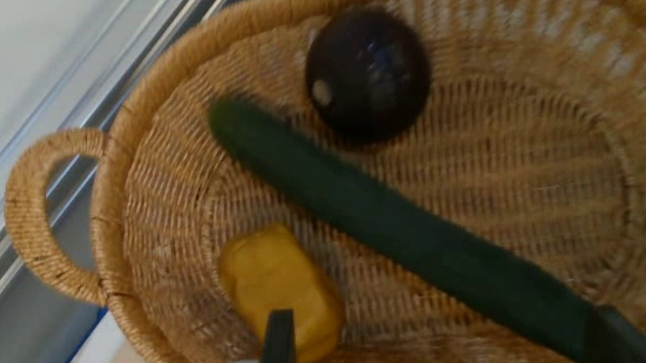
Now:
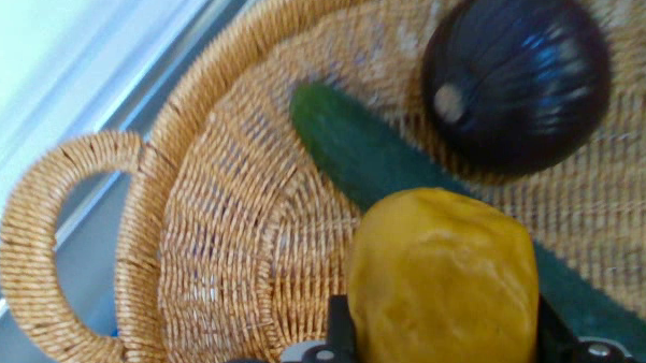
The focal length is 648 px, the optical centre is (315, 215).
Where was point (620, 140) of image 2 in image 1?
[453, 114]
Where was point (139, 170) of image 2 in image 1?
[104, 154]
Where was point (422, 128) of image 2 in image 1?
[316, 118]
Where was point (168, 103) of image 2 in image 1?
[123, 107]
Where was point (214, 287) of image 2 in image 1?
[167, 245]
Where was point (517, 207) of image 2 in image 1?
[386, 167]
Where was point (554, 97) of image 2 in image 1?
[387, 82]
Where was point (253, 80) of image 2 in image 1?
[186, 89]
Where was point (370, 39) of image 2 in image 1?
[270, 57]
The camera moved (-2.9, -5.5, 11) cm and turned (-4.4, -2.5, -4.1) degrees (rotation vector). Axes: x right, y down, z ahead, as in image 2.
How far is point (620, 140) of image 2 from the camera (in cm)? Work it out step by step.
Same point in image 1: (453, 114)
Lens distortion: small
Without the rotation = (453, 114) rotated by (4.4, 2.5, 4.1) degrees = (494, 72)
Disparity in x = 494 − 620 = -126 px
Pixels from centre = 494 − 315 = 179 px
Depth = (focal length × move right − pixels from centre × move ahead) ÷ disparity = (648 × (-2.9) − 179 × 11) ÷ (-126) = (-1879.2 − 1969) ÷ (-126) = -3848.2 ÷ (-126) = 30.5 cm
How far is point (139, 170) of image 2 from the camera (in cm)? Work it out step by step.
Same point in image 1: (104, 154)
Lens distortion: small
Without the rotation = (104, 154) rotated by (4.4, 2.5, 4.1) degrees = (139, 91)
Disparity in y = 91 − 170 = -79 px
Pixels from centre = 91 − 215 = -124 px
Depth = (focal length × move down − pixels from centre × move ahead) ÷ disparity = (648 × (-5.5) − (-124) × 11) ÷ (-79) = (-3564 − (-1364)) ÷ (-79) = -2200 ÷ (-79) = 27.8 cm
